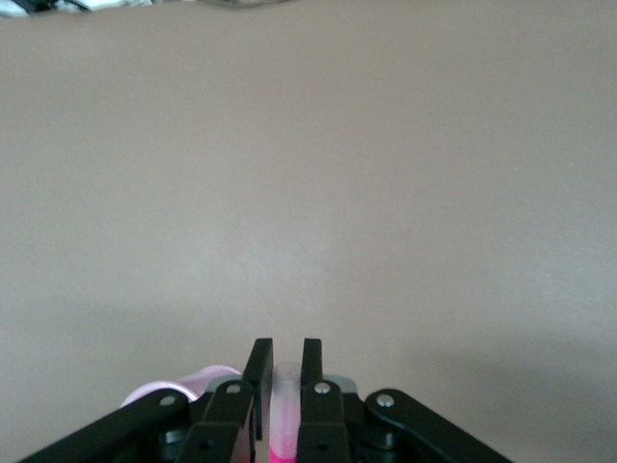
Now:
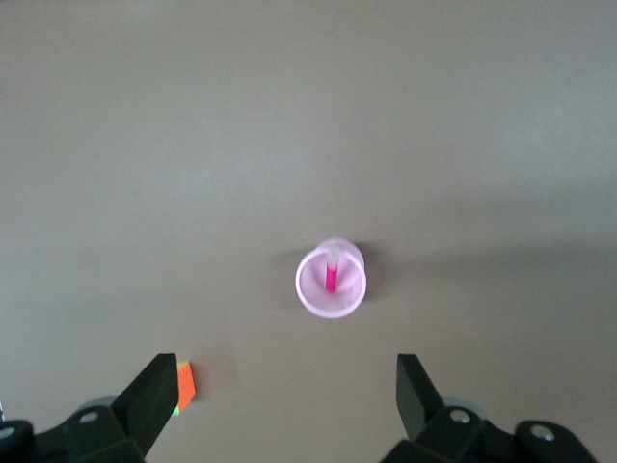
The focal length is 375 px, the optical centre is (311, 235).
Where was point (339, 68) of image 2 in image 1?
[279, 135]
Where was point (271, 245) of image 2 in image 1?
[141, 350]
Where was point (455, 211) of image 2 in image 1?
[405, 360]
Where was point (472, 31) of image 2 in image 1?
[456, 115]
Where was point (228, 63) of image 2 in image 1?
[155, 110]
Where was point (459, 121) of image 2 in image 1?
[426, 227]
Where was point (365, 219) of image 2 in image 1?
[273, 342]
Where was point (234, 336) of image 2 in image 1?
out of view
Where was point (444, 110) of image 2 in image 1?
[407, 209]
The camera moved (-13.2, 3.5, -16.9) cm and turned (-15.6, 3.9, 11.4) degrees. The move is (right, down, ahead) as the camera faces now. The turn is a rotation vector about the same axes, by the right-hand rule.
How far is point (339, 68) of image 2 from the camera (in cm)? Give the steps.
In image 1: (279, 135)
Lens distortion: small
With the camera's turn undone = (279, 135) rotated by (15.6, -3.9, -11.4) degrees = (215, 25)
Shift in x = 215 - 339 = -124 px
Pixels from centre = 215 - 311 = -96 px
Depth = (focal length * move right - pixels from centre * move ahead) / shift = (375 * (-13.2) - (-96) * (-16.9)) / (-124) = (-4950 - 1622.4) / (-124) = -6572.4 / (-124) = 53.0 cm
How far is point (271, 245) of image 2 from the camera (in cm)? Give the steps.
In image 1: (141, 350)
Lens distortion: small
With the camera's turn undone = (141, 350) rotated by (15.6, -3.9, -11.4) degrees = (136, 279)
Shift in x = 136 - 271 = -135 px
Pixels from centre = 136 - 311 = -175 px
Depth = (focal length * move right - pixels from centre * move ahead) / shift = (375 * (-13.2) - (-175) * (-16.9)) / (-135) = (-4950 - 2957.5) / (-135) = -7907.5 / (-135) = 58.6 cm
